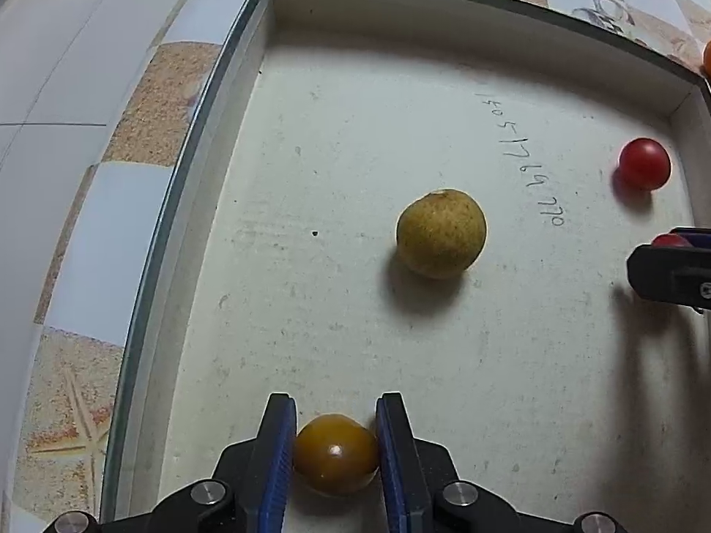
To get to the round yellow-brown fruit at pixel (x=334, y=453), what vertical direction in the photo does the round yellow-tan fruit at pixel (x=440, y=228) need to move in?
1: up 2: down
2
Is the round yellow-tan fruit at pixel (x=440, y=228) less than 10 millimetres wide from edge to edge?
1: No 2: Yes
1
